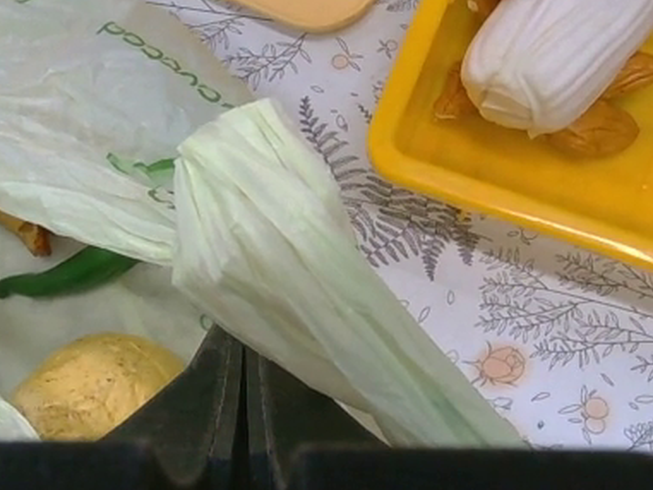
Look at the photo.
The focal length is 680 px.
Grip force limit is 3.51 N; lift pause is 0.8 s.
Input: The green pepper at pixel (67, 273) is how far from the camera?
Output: I'd estimate 329 mm.
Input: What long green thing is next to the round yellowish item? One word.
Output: Pepper
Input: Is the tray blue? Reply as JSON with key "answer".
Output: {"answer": "no"}
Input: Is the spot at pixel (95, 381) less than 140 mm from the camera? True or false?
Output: false
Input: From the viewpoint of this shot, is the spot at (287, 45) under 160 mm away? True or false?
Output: false
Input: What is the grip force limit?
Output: 3.51 N
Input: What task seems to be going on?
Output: Handling a plastic bag of food
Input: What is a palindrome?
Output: A palindrome is a word or phrase that reads the same forwards and backwards.
